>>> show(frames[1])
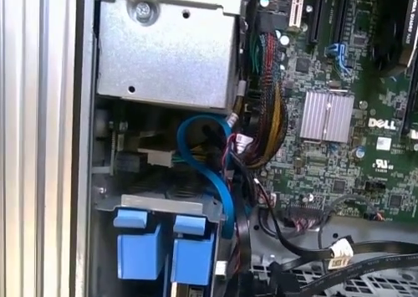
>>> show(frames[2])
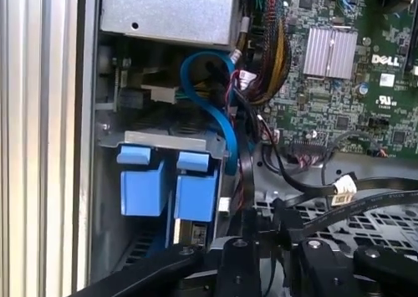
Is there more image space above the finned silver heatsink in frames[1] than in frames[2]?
Yes
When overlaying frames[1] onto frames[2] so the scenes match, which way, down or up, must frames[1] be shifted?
Up
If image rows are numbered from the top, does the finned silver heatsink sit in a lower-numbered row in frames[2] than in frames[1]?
Yes
